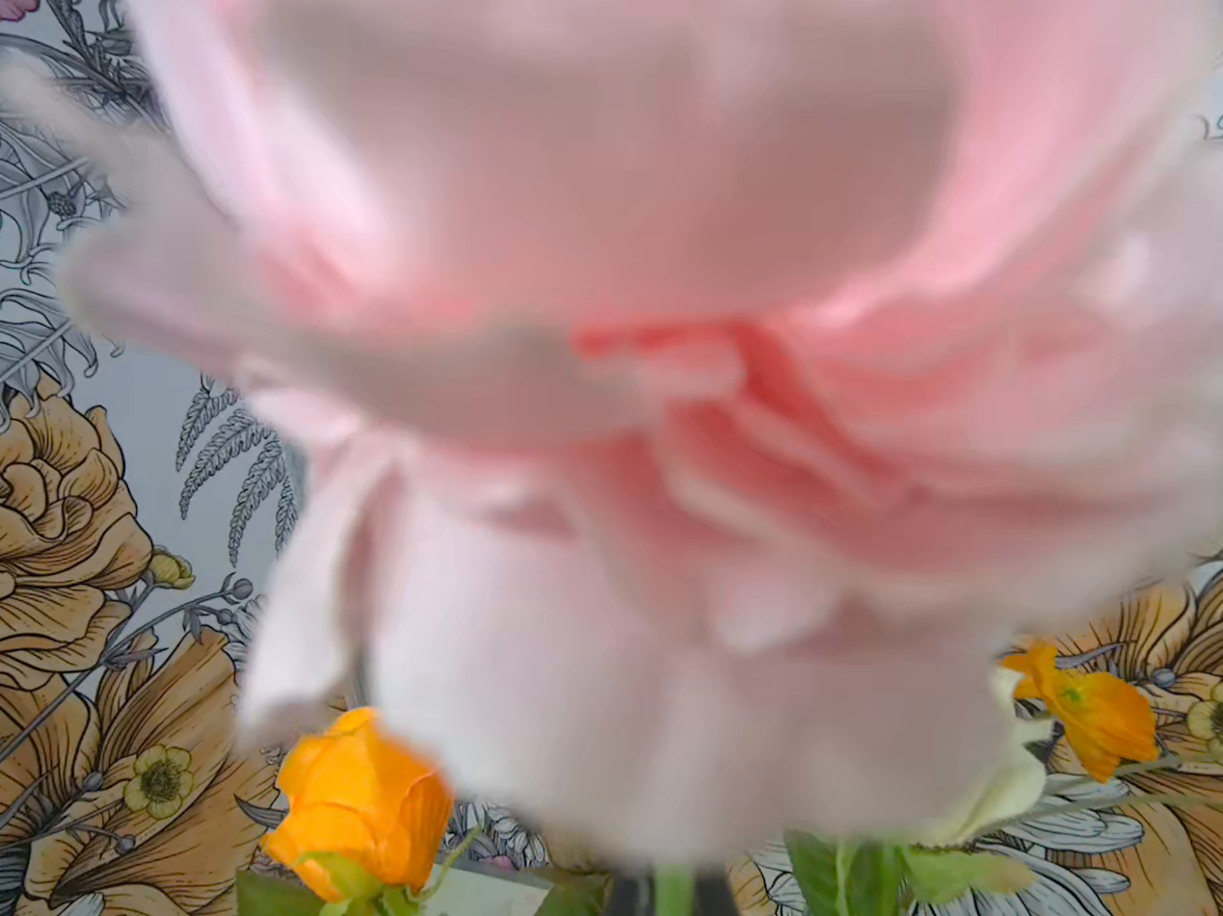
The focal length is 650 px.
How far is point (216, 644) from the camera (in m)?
0.642
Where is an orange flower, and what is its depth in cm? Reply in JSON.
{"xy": [370, 801], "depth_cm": 21.0}
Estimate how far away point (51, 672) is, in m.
0.525
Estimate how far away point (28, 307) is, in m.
0.518
